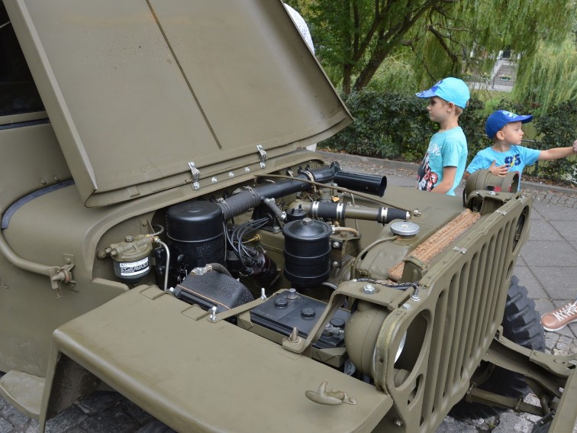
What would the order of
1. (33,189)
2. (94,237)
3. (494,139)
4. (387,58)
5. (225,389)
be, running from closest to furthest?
(225,389) → (94,237) → (33,189) → (494,139) → (387,58)

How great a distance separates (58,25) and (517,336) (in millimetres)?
2544

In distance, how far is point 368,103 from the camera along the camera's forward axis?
8.52 meters

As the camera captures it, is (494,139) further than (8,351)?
Yes

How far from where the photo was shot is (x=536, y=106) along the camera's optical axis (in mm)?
8625

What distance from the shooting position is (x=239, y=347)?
149 cm

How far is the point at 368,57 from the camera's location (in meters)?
10.5

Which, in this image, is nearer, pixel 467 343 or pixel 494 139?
pixel 467 343

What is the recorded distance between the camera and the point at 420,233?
222 centimetres

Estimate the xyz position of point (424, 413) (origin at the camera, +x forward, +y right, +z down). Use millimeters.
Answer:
(1702, 455, 657)

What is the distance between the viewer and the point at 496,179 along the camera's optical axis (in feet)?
8.14

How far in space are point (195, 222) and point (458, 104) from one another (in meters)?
2.21

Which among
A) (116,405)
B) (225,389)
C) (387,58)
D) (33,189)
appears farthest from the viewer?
(387,58)

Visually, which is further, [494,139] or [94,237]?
[494,139]

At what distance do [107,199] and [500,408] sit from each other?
210 centimetres

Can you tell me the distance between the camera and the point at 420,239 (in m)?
2.12

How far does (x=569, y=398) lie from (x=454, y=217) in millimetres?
925

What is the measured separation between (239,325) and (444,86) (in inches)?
96.0

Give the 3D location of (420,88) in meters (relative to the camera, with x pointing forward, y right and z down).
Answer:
(10.14, 2.63, -2.55)

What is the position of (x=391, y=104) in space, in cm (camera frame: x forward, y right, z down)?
(820, 166, -181)

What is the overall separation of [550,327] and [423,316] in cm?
244

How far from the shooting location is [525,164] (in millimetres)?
3721

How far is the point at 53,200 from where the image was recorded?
2.22 m
